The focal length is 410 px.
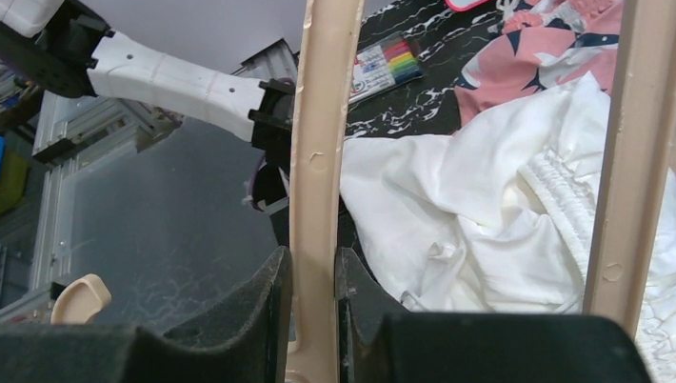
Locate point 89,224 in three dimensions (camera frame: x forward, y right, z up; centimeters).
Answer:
(74.8, -45.7, -6.0)

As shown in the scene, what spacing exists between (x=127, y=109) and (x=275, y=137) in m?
0.412

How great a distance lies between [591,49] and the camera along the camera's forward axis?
0.478m

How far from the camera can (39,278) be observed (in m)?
0.723

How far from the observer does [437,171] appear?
1.606 feet

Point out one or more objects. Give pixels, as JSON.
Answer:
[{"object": "hanger", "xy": [323, 165]}]

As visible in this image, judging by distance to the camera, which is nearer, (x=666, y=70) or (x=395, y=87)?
(x=666, y=70)

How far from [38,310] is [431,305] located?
0.629 m

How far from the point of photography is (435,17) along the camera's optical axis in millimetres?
692

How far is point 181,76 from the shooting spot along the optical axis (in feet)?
1.591

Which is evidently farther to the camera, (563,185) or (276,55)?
(276,55)

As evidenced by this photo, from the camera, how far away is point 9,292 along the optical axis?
5.859 ft

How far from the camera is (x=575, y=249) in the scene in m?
0.360

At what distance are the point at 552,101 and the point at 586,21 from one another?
0.437 ft

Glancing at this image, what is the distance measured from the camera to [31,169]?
2362 mm

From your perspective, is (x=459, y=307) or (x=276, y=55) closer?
(x=459, y=307)

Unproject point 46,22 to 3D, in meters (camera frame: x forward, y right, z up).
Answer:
(0.408, -0.288, 0.167)

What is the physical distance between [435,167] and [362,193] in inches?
3.94
